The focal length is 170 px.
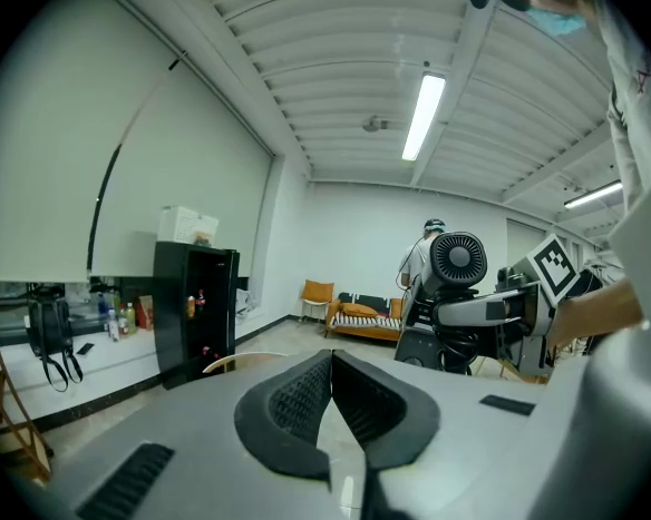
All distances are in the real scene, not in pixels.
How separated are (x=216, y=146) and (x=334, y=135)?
159.9 cm

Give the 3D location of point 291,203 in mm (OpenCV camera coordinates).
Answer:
(-554, -929, 2660)

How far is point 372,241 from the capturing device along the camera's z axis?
2895mm

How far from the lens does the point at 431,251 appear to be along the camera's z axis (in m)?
0.192

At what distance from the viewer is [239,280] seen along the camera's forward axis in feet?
7.122

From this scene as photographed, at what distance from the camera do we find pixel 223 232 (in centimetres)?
164.3

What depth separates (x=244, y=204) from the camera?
1.900 meters

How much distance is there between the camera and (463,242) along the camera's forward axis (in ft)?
0.572

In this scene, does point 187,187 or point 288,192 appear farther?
point 288,192

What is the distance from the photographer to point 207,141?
121.9 cm

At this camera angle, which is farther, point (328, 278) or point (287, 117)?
point (328, 278)

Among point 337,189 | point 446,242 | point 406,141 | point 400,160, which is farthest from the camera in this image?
point 337,189

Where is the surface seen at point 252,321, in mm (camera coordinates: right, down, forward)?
(-914, 761, 1940)

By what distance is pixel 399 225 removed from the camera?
9.279 feet

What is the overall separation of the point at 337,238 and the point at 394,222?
1066 millimetres

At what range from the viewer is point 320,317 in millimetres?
2917

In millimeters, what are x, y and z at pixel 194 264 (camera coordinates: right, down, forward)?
(-843, 23, 936)

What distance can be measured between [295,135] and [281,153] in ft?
1.186

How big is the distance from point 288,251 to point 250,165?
1.384 meters

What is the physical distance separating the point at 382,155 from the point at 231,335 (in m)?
3.052

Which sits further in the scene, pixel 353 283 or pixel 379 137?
pixel 353 283

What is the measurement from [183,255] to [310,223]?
2.515 metres

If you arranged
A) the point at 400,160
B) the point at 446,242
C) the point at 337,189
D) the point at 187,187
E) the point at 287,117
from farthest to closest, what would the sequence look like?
1. the point at 337,189
2. the point at 400,160
3. the point at 287,117
4. the point at 187,187
5. the point at 446,242
